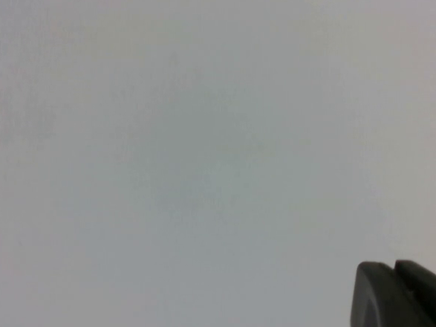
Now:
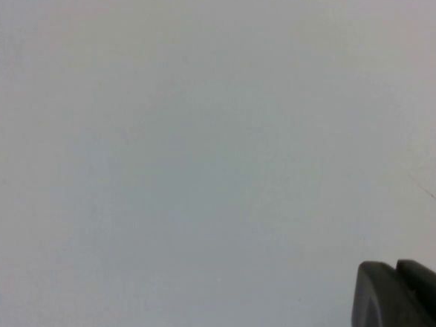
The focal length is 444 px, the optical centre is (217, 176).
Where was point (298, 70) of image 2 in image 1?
[298, 153]
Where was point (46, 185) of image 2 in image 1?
[58, 242]
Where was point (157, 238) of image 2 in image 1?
[157, 301]
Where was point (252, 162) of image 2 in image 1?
[251, 233]
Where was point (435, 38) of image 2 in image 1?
[422, 133]
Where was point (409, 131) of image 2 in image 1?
[399, 215]
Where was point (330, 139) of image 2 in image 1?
[325, 217]
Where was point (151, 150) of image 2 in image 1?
[159, 216]
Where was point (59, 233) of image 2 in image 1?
[64, 290]
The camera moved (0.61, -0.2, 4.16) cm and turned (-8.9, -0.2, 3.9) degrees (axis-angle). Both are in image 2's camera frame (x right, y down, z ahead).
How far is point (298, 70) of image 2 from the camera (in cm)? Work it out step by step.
Same point in image 1: (298, 153)
Lens distortion: small
With the camera's turn undone = (298, 153) rotated by (8.9, 0.2, -3.9) degrees = (297, 77)
Shift in y = 77 − 70 = 7 px, too small to triangulate
Depth by eye ≈ 53.8 cm
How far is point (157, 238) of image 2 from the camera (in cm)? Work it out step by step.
Same point in image 1: (157, 301)
Lens distortion: small
With the camera's turn undone = (157, 301) rotated by (8.9, 0.2, -3.9) degrees = (166, 233)
Shift in x = 166 − 157 = 9 px, too small to triangulate
Depth by eye ≈ 53.7 cm
